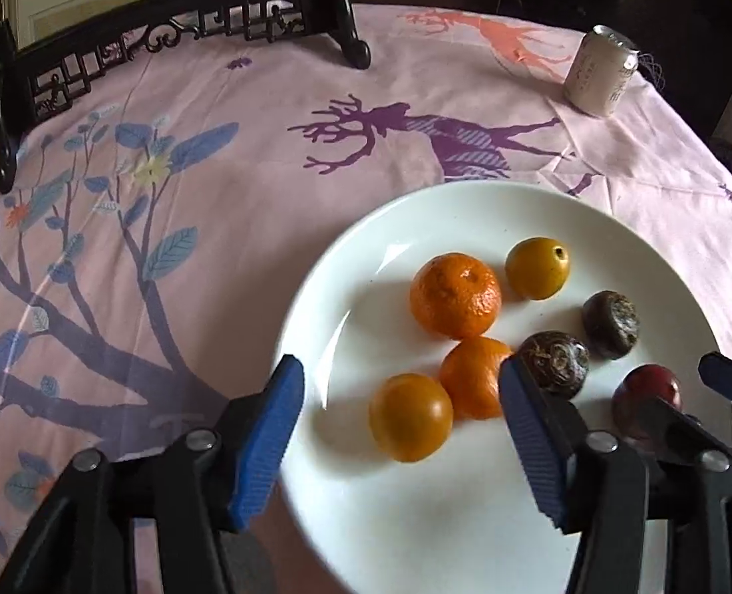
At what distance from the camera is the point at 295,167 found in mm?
266

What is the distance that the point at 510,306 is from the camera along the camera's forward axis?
220 millimetres

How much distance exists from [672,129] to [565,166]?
22.2cm

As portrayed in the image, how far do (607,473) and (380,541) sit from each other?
115 mm

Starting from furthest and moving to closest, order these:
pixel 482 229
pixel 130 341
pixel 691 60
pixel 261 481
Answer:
pixel 691 60 → pixel 482 229 → pixel 130 341 → pixel 261 481

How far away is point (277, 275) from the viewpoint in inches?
8.81

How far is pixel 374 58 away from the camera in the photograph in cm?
36.8

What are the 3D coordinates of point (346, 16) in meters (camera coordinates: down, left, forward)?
(-0.274, 0.025, 0.335)

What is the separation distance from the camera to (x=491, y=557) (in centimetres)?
15.4

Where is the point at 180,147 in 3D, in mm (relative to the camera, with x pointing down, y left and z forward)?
(-110, 144, 274)

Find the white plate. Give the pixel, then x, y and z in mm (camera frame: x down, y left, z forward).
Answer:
(466,586), at (129, -40, 143)

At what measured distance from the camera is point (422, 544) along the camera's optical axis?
0.155 m

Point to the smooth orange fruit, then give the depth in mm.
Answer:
(410, 418), 157 mm

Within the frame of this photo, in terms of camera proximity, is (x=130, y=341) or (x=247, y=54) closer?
(x=130, y=341)

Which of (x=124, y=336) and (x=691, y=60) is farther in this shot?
(x=691, y=60)

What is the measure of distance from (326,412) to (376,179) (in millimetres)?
159

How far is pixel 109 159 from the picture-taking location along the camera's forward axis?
10.56 inches

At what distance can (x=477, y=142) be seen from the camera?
0.298 metres

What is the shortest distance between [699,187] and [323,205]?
0.361 m
